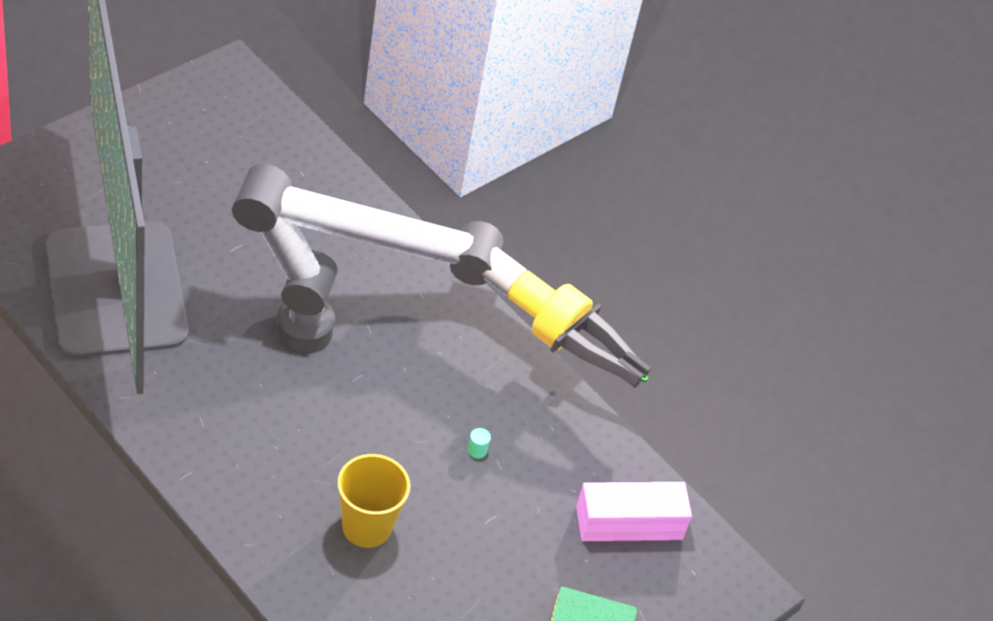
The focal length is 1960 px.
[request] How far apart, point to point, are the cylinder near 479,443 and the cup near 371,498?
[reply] 0.16 m.
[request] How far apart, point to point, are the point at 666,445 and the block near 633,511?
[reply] 0.94 m.
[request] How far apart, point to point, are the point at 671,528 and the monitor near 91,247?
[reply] 0.87 m.
